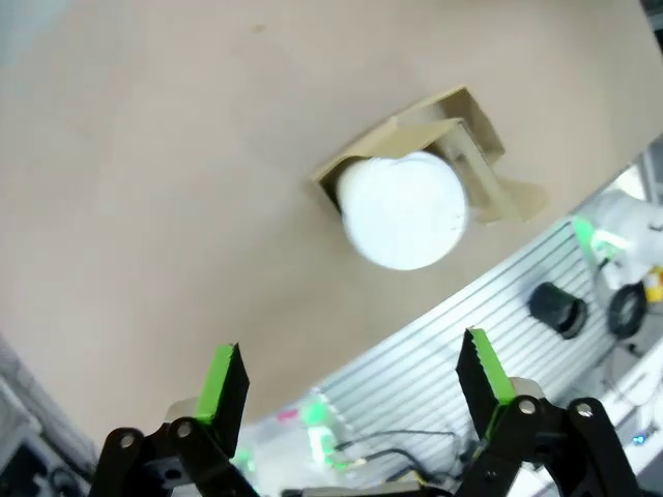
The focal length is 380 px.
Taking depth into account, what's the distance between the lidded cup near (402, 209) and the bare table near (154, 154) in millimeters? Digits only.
296

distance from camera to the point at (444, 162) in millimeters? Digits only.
268

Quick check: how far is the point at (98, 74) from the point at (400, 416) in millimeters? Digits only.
755

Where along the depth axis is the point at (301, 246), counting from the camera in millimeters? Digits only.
437

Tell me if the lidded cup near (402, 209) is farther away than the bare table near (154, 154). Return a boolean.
false

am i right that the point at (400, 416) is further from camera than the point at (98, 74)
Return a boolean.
true

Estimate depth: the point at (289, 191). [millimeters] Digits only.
420

